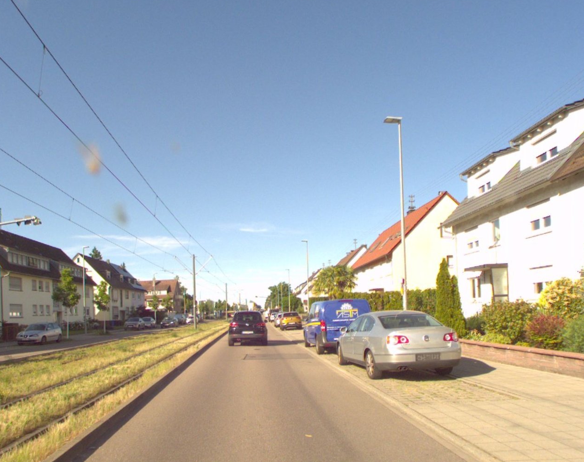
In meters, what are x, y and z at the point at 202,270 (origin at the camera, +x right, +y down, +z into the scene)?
(-8.77, 3.76, 42.29)

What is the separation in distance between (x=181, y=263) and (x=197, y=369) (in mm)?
31668

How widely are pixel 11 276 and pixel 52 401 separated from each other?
40.3 meters

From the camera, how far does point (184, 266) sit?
4206 cm

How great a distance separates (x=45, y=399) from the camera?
23.7ft

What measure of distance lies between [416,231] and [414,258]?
220cm

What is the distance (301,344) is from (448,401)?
1350 cm

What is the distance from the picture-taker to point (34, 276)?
147 feet

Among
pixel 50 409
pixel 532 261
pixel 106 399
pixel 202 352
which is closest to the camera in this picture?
pixel 50 409

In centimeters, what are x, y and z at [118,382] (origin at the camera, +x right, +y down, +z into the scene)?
(-393, 335, 937)

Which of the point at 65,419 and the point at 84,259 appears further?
the point at 84,259

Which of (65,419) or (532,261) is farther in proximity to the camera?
(532,261)

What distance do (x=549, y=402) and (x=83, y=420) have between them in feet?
22.1

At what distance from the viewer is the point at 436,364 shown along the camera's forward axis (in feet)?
29.5

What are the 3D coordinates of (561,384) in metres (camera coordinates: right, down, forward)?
(4.68, 2.69, 8.12)

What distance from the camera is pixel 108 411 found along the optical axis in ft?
20.7

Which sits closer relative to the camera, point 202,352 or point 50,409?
point 50,409

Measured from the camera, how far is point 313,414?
6372 millimetres

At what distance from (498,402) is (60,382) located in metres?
9.10

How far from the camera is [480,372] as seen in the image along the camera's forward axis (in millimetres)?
9686

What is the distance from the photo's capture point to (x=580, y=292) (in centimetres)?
1163

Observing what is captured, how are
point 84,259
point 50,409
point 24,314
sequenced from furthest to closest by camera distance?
point 84,259, point 24,314, point 50,409

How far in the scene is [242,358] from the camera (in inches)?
573
